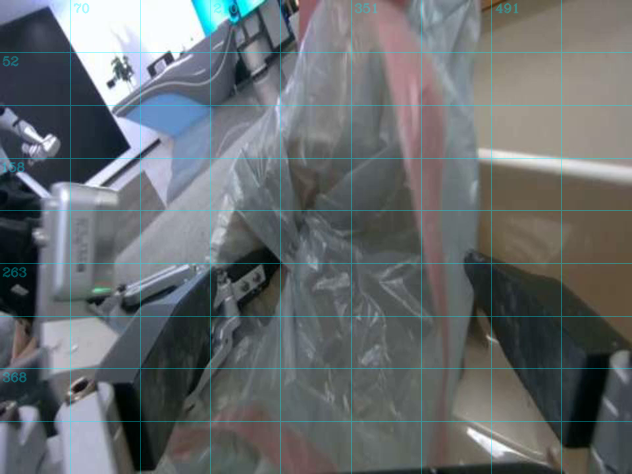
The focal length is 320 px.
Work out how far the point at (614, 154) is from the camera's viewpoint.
approximately 30.5 cm

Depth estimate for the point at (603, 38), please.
approximately 26.8 cm

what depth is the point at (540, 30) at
approximately 28.6 cm

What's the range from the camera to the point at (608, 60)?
approximately 27.3 cm

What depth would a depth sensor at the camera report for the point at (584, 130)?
approximately 30.8 cm

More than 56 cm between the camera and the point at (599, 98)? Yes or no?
no

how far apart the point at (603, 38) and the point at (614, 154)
approximately 8.9 cm

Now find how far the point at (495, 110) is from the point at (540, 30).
approximately 6.7 cm

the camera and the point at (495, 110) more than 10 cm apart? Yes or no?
yes

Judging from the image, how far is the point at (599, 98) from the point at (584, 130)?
approximately 2.5 cm

